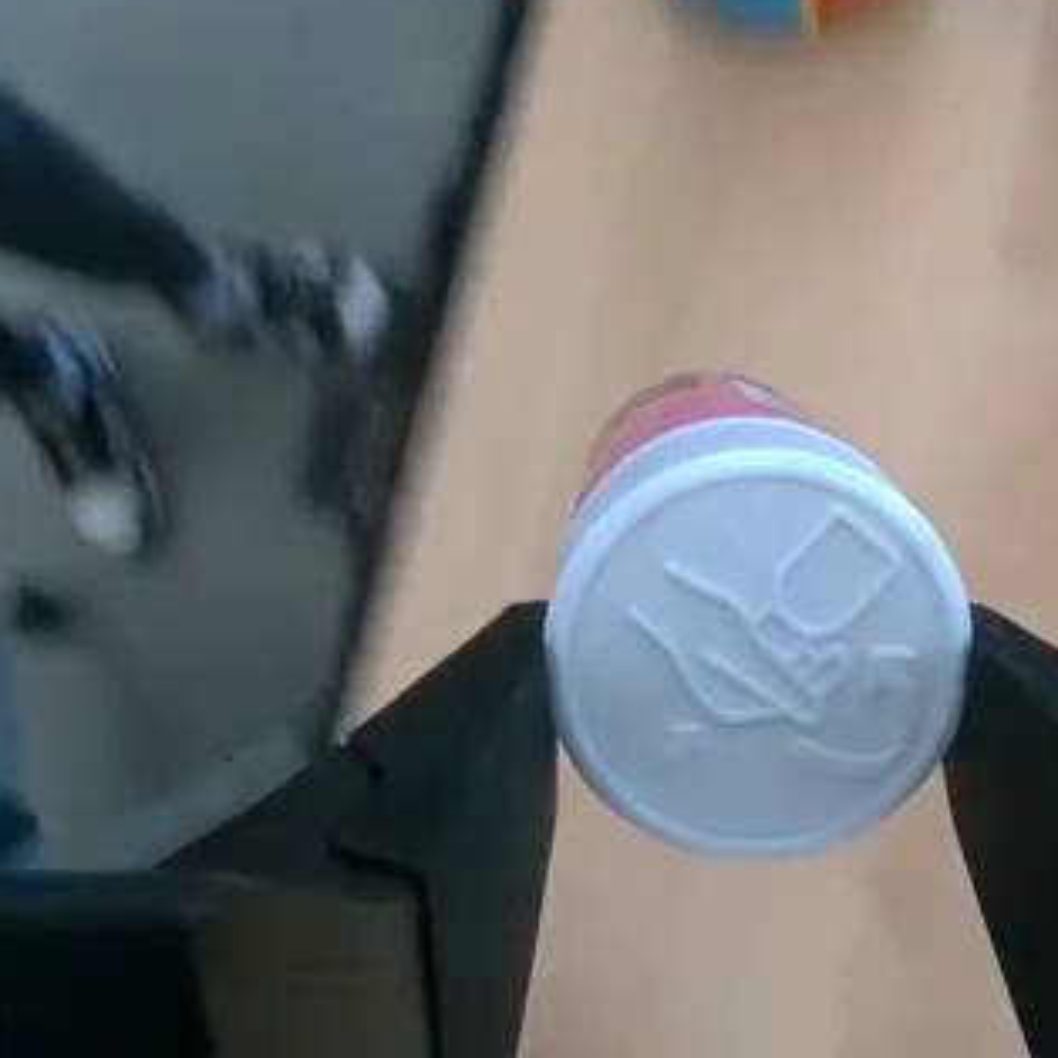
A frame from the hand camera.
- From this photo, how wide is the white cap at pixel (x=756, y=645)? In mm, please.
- About 37 millimetres.
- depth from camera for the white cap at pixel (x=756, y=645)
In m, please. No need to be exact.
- About 0.10 metres.
